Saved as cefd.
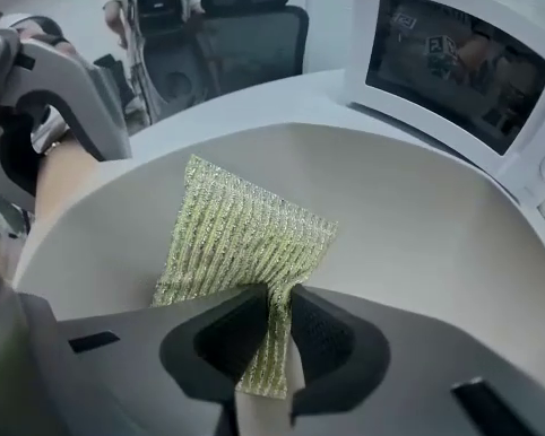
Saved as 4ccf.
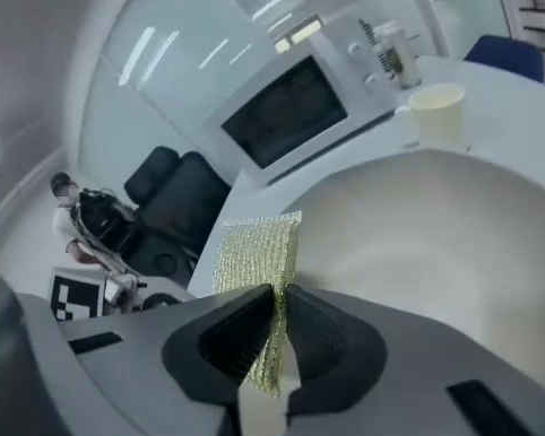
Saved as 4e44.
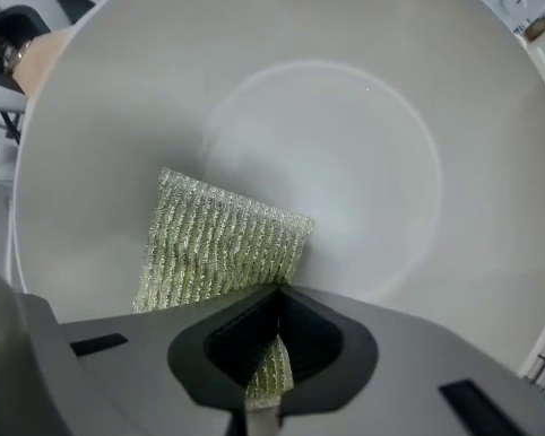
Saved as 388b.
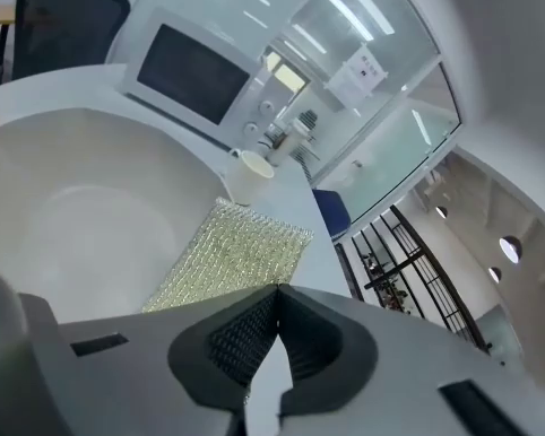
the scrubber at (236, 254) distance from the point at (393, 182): 236 centimeters
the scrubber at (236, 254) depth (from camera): 12 centimeters
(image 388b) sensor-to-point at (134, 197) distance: 21 centimeters
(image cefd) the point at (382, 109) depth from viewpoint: 24 centimeters
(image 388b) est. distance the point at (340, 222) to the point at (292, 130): 41 centimeters
